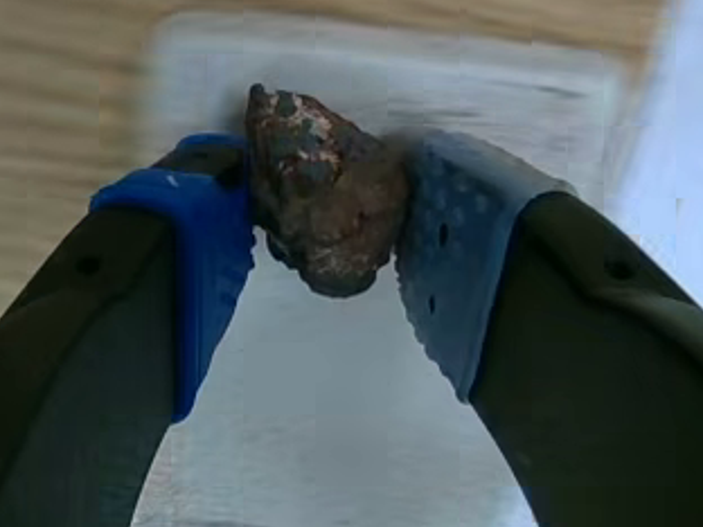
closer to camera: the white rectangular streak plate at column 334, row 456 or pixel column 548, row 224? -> pixel column 548, row 224
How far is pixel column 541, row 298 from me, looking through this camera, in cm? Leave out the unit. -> 10.8
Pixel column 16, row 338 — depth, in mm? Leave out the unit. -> 86
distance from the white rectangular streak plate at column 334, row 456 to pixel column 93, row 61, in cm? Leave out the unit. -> 7.1
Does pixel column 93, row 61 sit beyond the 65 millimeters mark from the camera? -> yes
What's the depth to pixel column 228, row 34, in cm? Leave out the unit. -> 11.9
